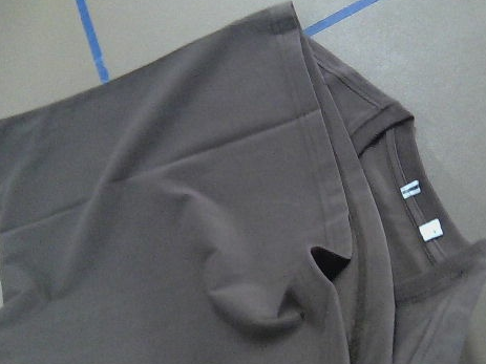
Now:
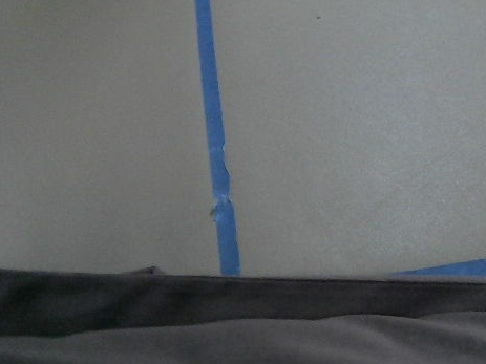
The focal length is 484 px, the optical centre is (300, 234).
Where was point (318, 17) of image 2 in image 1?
out of view
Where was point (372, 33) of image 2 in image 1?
out of view
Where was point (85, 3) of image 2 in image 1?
out of view
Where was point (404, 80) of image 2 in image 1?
out of view
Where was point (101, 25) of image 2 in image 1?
out of view
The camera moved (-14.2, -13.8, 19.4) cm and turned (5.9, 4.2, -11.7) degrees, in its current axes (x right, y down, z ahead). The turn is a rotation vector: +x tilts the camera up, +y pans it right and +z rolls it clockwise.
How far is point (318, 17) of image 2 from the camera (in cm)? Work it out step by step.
Match in image 1: out of view, so can't triangulate
Estimated depth ≈ 33.1 cm
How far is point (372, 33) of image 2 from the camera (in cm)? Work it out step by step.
Match in image 1: out of view, so can't triangulate
Estimated depth ≈ 31.9 cm
